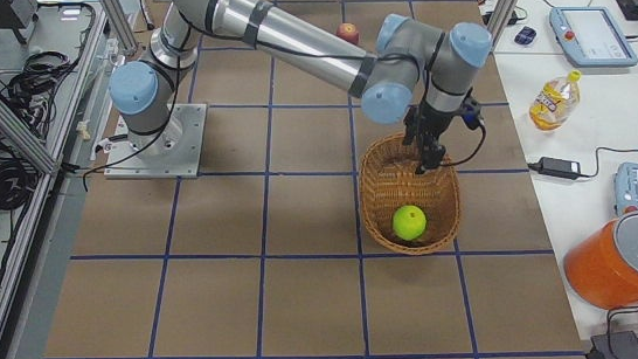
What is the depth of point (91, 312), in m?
1.000
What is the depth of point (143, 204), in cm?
114.3
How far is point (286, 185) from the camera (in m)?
1.166
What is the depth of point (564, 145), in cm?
131.8
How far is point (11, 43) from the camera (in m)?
2.392
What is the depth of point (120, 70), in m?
1.041
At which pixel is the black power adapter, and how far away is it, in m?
(556, 167), 1.256 m
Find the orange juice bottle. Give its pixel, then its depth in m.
(556, 103), 1.259 m
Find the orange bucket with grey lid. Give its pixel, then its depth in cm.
(635, 257), 92.0 cm
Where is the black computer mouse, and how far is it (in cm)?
(527, 35), 153.2 cm
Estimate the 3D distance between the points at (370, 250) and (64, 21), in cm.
238.2
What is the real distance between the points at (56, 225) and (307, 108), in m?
1.434
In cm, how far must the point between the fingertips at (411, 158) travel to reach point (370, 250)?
24.8
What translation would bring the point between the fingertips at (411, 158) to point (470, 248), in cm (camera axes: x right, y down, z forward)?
16.1, 21.8, 6.6
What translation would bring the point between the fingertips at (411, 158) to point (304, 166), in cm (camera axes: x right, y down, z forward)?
-25.3, 0.7, 19.0
